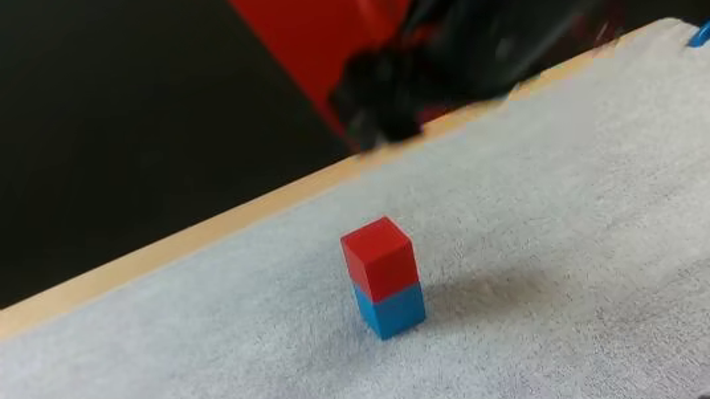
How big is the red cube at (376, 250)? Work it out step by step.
True size ~ 5.4 cm
Edges: (364, 226), (396, 291)
Size in pixels = sqrt((396 - 364)**2 + (291 - 226)**2) = 72 px
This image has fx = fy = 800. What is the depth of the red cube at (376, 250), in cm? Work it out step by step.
Distance from the camera = focal length * true size / size in pixels = 800 * 5.4 / 72 = 60.0 cm
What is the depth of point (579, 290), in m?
0.624
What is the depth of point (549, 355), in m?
0.576
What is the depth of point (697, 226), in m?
0.663
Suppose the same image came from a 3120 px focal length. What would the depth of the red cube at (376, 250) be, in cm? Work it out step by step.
Distance from the camera = focal length * true size / size in pixels = 3120 * 5.4 / 72 = 234.0 cm
